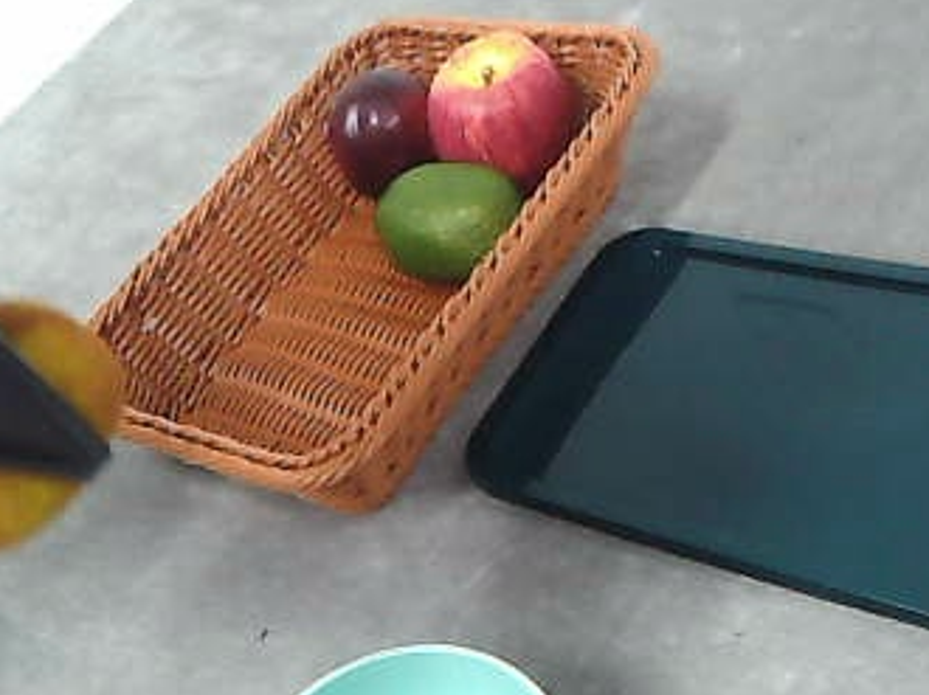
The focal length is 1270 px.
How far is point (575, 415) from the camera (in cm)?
55.0
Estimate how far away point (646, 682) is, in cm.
46.3
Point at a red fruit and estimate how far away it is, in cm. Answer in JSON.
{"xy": [502, 105], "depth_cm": 58.5}
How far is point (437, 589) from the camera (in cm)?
52.1
